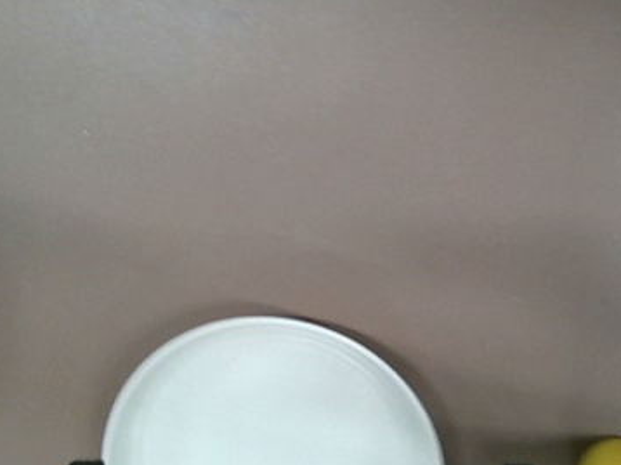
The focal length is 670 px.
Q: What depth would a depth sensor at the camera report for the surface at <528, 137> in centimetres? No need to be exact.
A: Approximately 37cm.
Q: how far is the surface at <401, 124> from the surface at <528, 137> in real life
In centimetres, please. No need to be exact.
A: Approximately 7cm.
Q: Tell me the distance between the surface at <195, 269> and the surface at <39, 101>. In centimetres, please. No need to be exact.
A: Approximately 13cm.
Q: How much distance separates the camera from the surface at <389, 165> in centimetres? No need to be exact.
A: Approximately 38cm.
